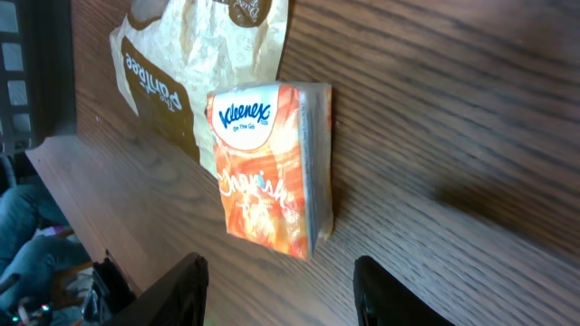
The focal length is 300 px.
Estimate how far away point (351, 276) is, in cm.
14.4
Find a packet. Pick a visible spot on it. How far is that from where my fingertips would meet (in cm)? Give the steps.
Where the fingertips would meet: at (286, 269), depth: about 9.5 cm
Packet: at (268, 118), depth: about 11.5 cm
Ahead = object depth - fingertip depth = 11.5 - 9.5 = 2.0 cm
Right of the fingertips: about -0.7 cm
Down from the fingertips: about -5.2 cm
Straight-line distance = sqrt(ahead^2 + right^2 + down^2) = sqrt(2.0^2 + (-0.7)^2 + (-5.2)^2) = 5.6 cm
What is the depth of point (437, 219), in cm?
11.4
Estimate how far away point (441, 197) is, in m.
0.112
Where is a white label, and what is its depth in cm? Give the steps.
Pixel: (245, 111)
Edge pixels: (245, 90), (245, 149)
Span in pixels = 149 - 90 = 59 px
Actual span: about 2.5 cm
Depth = focal length * actual span / span in pixels = 300 * 2.5 / 59 = 12.7 cm
